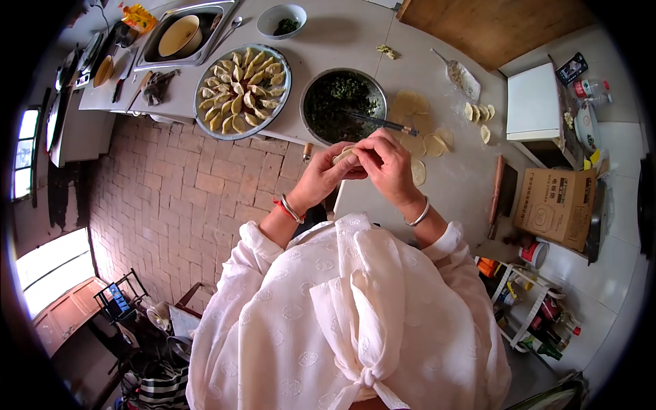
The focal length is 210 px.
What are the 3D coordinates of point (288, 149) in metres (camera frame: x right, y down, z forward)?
(-0.276, -0.345, 1.232)

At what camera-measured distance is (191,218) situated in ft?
4.215

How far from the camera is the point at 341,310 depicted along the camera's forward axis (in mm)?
185

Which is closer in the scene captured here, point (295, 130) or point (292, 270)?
point (292, 270)

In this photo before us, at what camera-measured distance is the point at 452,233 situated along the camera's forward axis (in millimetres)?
324

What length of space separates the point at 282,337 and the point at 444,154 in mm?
643

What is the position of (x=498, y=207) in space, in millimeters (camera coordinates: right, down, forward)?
(606, 5, 602)

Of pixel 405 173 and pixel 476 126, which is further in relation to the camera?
pixel 476 126

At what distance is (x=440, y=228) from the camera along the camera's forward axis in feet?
1.118

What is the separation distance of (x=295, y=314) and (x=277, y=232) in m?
0.183

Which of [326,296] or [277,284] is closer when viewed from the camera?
[326,296]

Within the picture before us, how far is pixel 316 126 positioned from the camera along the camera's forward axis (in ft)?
1.702

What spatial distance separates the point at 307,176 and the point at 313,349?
25.4 centimetres

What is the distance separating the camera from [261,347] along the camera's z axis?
6.32 inches

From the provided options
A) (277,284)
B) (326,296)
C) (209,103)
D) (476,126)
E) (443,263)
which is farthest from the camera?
(476,126)

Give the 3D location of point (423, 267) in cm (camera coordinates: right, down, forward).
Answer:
(11.7, 8.0, 25.0)

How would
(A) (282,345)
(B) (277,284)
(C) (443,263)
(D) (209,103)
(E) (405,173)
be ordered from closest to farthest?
1. (A) (282,345)
2. (B) (277,284)
3. (E) (405,173)
4. (C) (443,263)
5. (D) (209,103)

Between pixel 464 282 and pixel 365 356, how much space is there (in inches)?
9.73

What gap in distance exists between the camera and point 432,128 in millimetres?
562

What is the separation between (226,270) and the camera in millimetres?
337

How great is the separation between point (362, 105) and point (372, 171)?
322 mm

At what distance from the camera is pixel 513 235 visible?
63.1 cm

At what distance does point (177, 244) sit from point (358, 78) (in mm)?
1673
